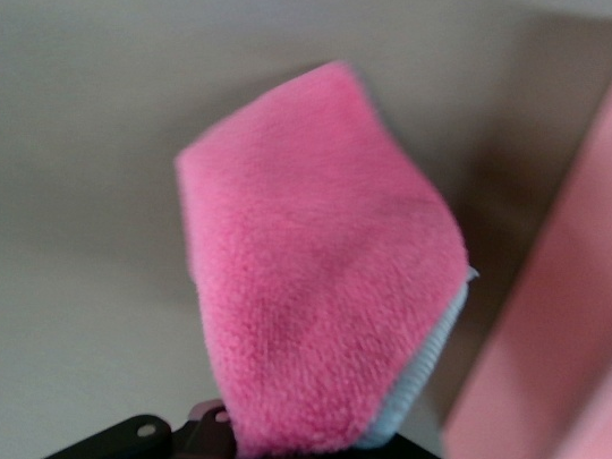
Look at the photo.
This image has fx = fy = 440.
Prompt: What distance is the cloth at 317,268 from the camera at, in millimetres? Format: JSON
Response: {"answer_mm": 136}

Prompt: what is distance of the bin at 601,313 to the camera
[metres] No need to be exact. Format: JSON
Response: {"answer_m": 0.20}

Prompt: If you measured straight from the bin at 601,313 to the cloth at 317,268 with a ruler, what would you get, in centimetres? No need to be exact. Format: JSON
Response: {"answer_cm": 15}

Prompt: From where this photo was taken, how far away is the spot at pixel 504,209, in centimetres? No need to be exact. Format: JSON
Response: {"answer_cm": 26}

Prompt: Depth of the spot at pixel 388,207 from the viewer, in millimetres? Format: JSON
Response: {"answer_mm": 162}

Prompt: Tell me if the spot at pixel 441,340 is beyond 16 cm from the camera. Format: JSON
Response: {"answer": false}

